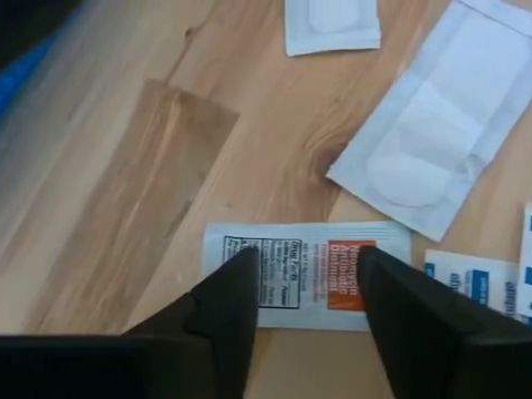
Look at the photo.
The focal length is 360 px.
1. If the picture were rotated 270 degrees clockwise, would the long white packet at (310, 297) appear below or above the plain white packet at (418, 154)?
below
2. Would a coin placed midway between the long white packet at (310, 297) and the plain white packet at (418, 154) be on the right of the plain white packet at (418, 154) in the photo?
no
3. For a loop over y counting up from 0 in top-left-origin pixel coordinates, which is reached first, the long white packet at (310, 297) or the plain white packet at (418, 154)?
the plain white packet
